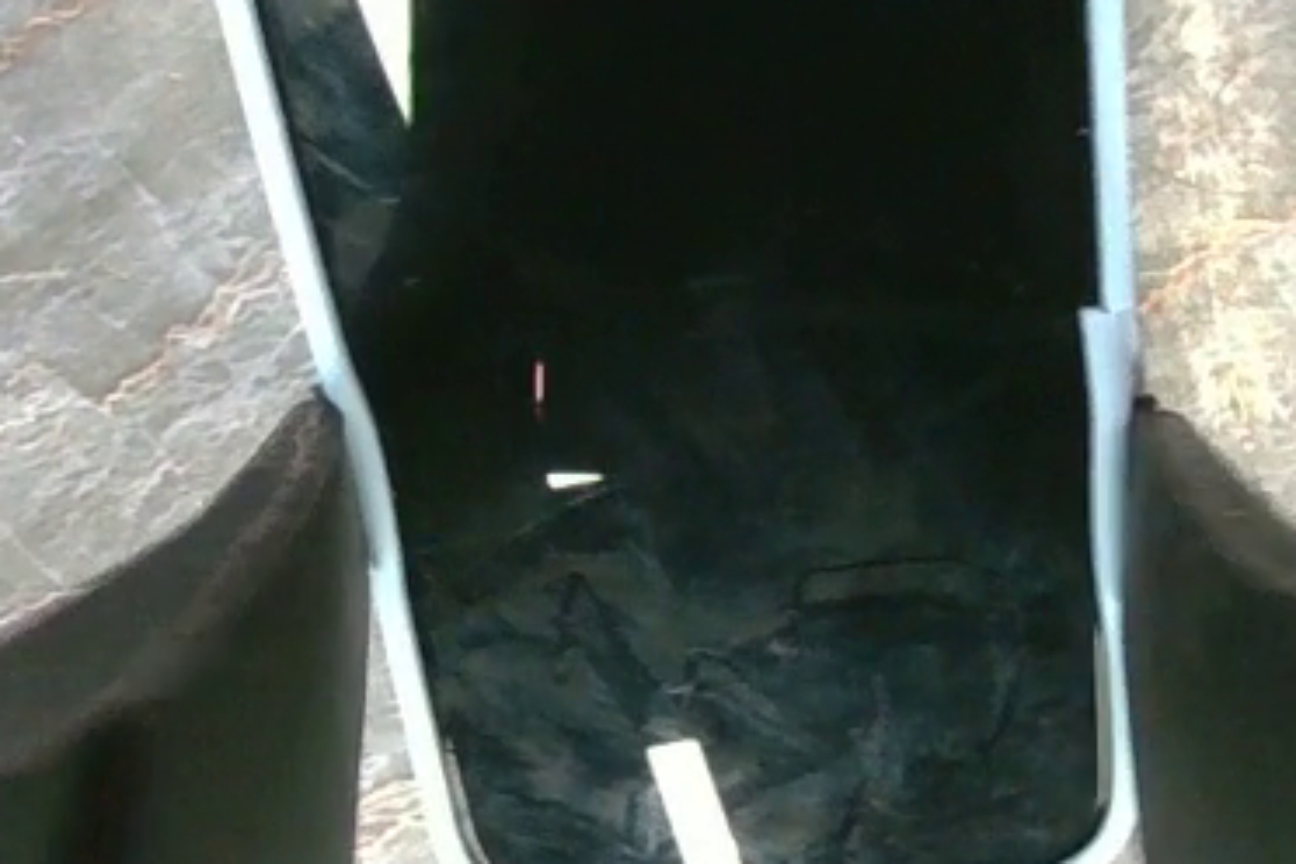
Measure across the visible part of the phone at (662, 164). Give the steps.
Physical size ≈ 7.9 cm
Endpoints: (261, 177), (1128, 149)
Size in the image = √((1128 - 261)² + (177 - 149)²) = 867 px
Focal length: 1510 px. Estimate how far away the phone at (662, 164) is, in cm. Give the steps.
Depth = focal length × physical size / size in the image = 1510 × 7.9 / 867 = 13.8 cm
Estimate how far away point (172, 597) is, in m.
0.094
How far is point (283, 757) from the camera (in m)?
0.096
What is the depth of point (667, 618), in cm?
15.1
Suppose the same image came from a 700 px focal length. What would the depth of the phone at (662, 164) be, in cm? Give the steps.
Depth = focal length × physical size / size in the image = 700 × 7.9 / 867 = 6.4 cm
